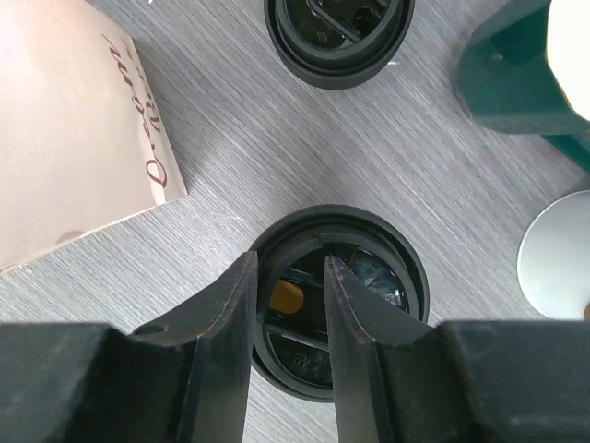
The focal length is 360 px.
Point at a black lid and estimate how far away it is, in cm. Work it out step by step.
Location: (335, 43)
Edges: (275, 44), (399, 44)
Span in the image = 399 − 275 = 124 px
True span ≈ 7.4 cm
Distance from the camera = focal length × true span / span in the image = 360 × 7.4 / 124 = 21.5 cm
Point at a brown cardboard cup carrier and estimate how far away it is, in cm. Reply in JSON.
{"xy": [88, 161], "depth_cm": 13.9}
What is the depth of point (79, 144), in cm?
13.5
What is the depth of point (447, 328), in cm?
4.0
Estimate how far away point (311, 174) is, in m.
0.26
